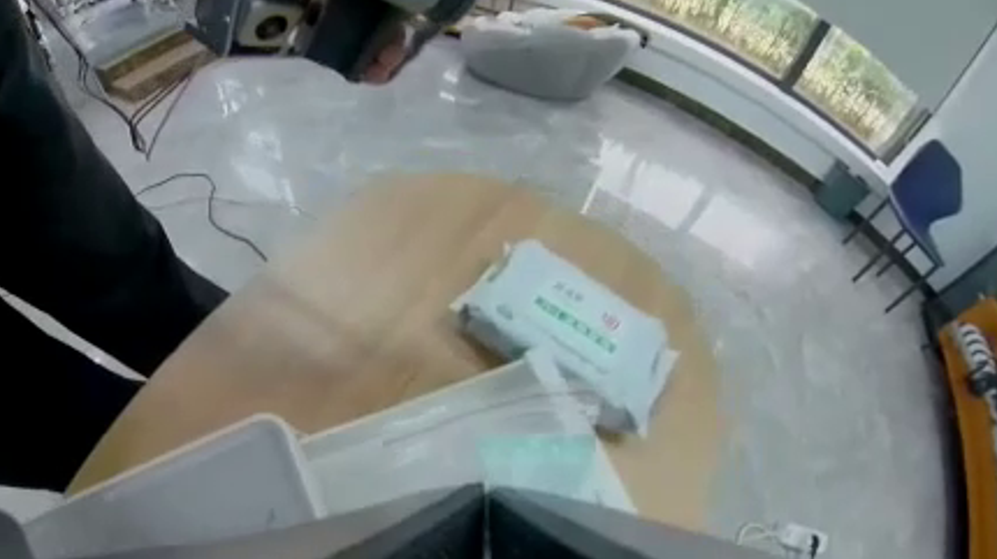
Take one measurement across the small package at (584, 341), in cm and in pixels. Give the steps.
Actual size ≈ 19.9 cm
Edges: (486, 272), (658, 394)
Size in pixels = sqrt((658 - 486)^2 + (394 - 272)^2) = 211 px
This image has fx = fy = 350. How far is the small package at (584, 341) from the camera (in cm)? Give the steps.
Depth = focal length * actual size / size in pixels = 350 * 19.9 / 211 = 33.0 cm
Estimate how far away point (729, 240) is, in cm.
133.9
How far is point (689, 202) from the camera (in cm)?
141.6
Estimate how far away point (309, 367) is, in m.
0.301
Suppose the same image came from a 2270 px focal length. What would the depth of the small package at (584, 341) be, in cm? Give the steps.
Depth = focal length * actual size / size in pixels = 2270 * 19.9 / 211 = 214.1 cm
